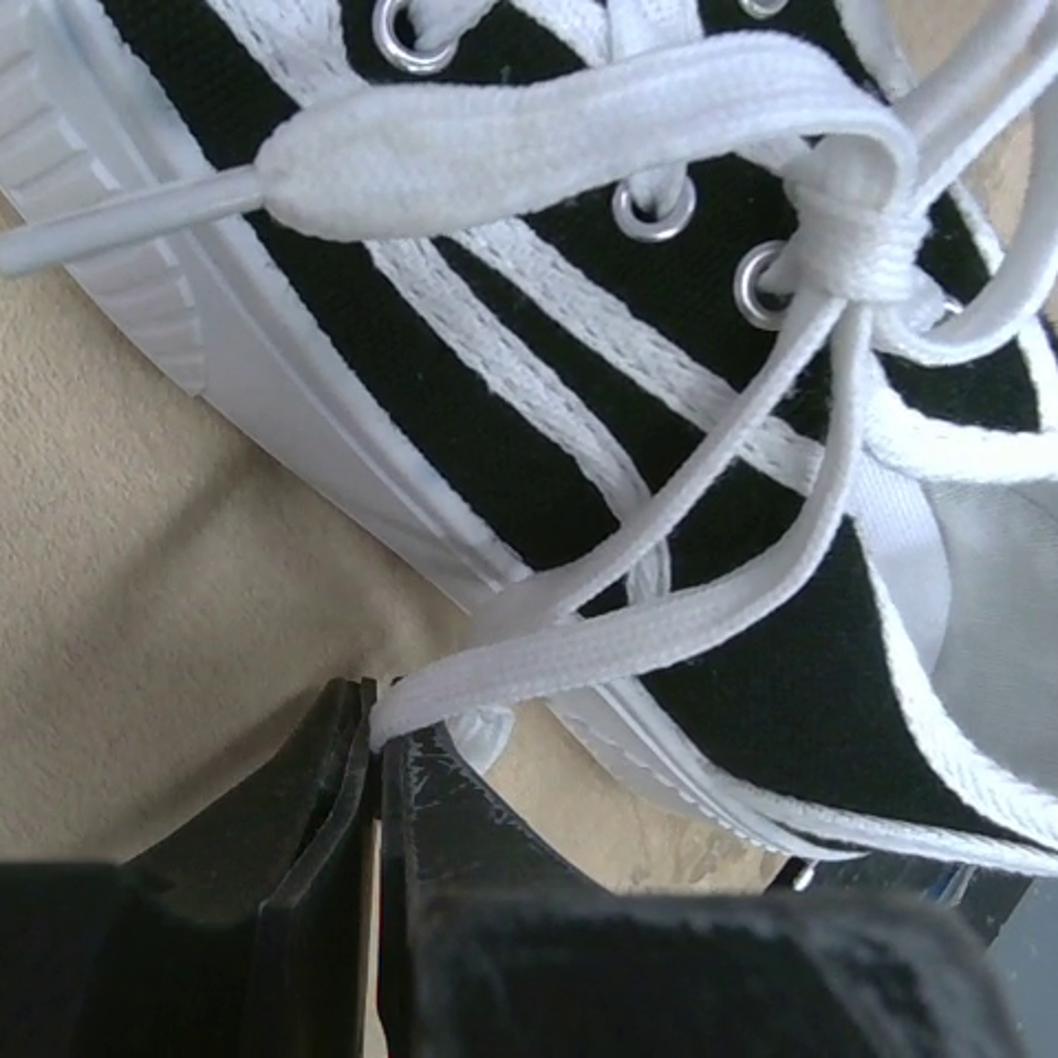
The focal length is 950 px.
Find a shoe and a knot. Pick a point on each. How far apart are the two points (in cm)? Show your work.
Shoe: pixel (552, 252), depth ≈ 9.5 cm
Knot: pixel (856, 241), depth ≈ 8.8 cm
Difference across the image ≈ 2.7 cm
Depth difference = 9.5 - 8.8 = 0.7 cm
Distance = √(difference across the image² + depth difference²) = √(2.7² + 0.7²) = 2.8 cm
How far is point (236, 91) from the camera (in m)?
0.085
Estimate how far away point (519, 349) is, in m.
0.098
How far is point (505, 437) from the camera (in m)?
0.103
